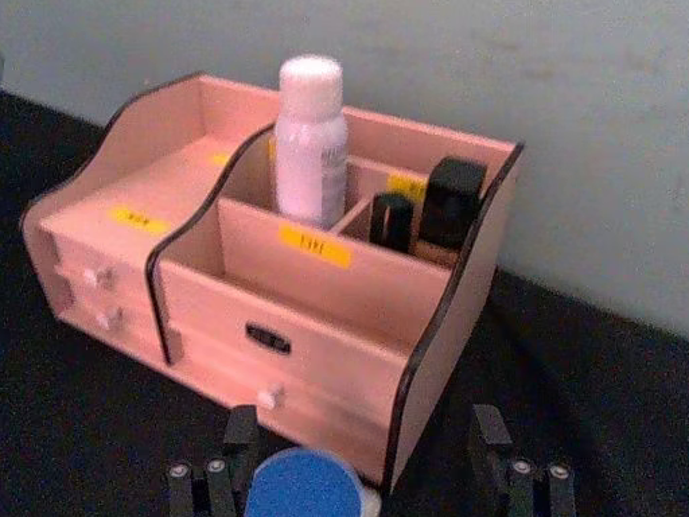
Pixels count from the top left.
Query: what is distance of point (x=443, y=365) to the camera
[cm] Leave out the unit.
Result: 32.2
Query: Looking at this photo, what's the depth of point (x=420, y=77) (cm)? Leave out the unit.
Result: 43.3
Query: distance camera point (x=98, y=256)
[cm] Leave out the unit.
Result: 34.5
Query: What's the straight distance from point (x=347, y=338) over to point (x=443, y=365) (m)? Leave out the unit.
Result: 0.082
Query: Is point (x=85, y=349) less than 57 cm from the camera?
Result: Yep
